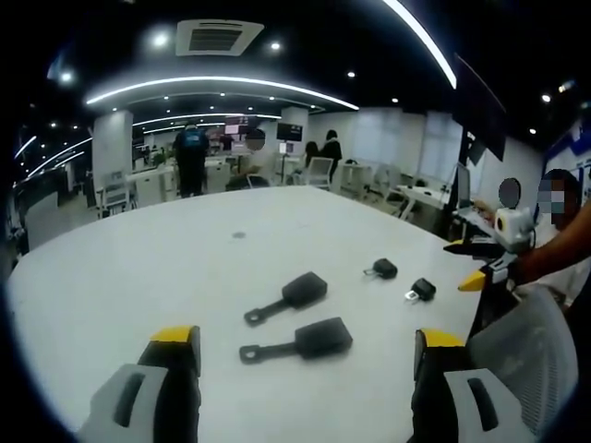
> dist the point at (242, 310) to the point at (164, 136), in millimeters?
6150 mm.
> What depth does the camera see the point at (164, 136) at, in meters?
3.952 m.
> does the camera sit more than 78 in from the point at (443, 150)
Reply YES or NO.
YES.
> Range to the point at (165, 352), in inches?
2.4 in.
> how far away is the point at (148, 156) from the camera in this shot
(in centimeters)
290.5 cm.
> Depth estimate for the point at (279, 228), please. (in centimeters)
61.1 cm.
